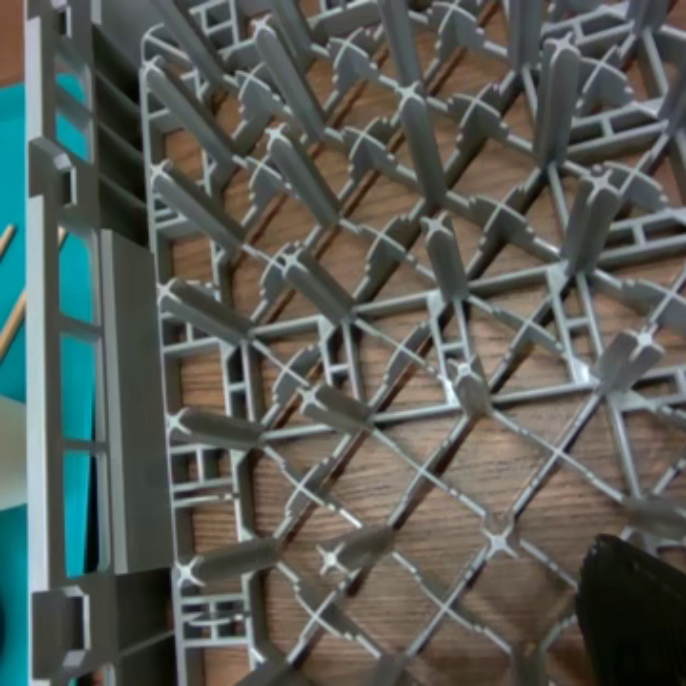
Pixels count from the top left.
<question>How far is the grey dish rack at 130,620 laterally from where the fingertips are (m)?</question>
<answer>left 0.06 m</answer>
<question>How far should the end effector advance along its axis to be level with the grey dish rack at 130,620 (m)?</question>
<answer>about 0.12 m</answer>
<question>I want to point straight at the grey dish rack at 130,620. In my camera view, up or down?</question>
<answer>down</answer>
